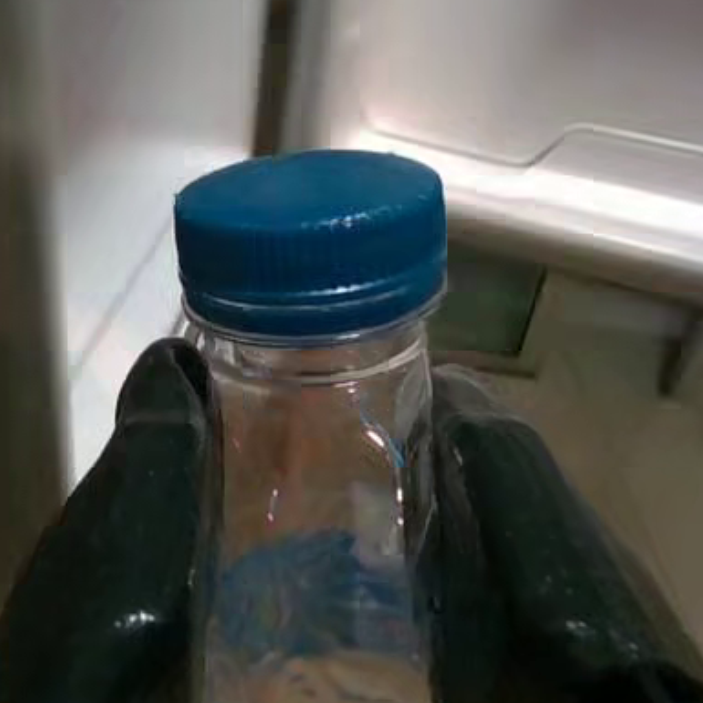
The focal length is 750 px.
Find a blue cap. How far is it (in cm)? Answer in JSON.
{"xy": [311, 240], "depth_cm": 7.2}
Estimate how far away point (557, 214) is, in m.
0.42
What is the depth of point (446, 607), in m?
0.08
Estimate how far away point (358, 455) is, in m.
0.08
